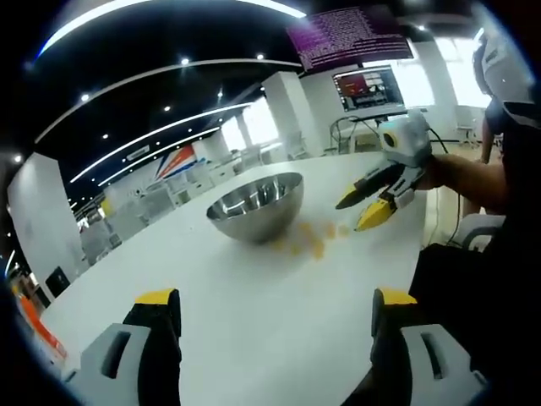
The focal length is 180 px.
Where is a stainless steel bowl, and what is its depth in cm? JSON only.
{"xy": [259, 209], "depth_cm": 24.5}
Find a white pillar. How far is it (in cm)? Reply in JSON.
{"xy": [293, 117], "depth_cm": 370.2}
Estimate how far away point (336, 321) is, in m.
0.14
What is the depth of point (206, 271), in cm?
29.7
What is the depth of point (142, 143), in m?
4.36
